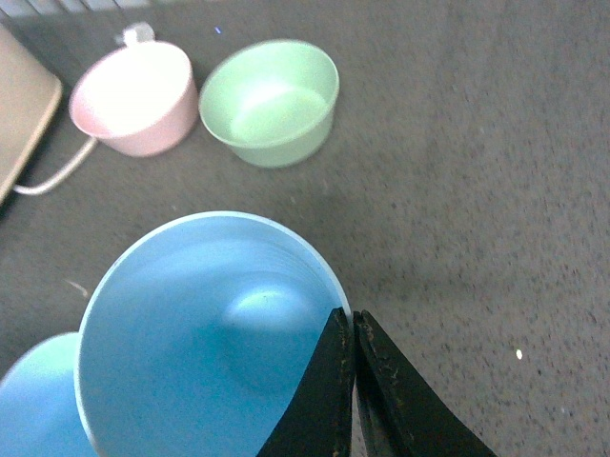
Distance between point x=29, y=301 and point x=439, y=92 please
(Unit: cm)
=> ~40.3 cm
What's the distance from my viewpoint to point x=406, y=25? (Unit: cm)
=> ~38.4 cm
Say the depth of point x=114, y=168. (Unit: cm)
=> ~37.0 cm
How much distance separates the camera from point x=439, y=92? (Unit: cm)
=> ~33.9 cm
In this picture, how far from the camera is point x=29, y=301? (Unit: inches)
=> ~12.7 in
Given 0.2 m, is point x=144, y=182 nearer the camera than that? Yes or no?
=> No
